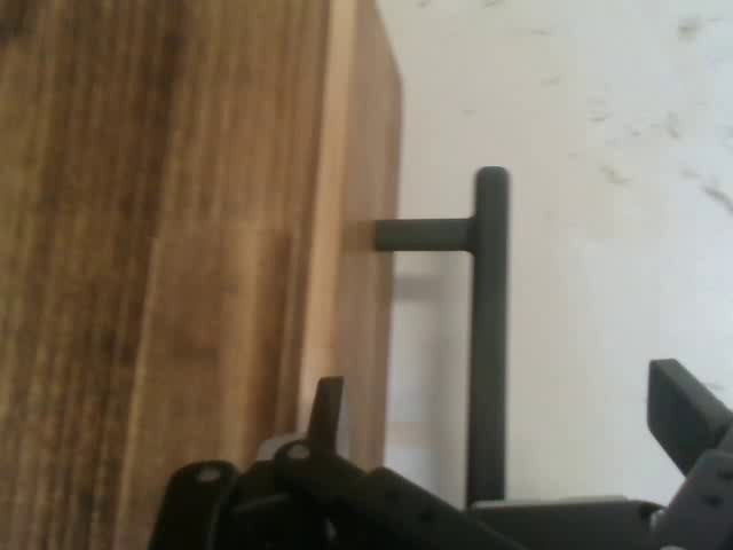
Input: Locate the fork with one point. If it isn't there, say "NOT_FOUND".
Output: NOT_FOUND
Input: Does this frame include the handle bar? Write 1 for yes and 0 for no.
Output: 1
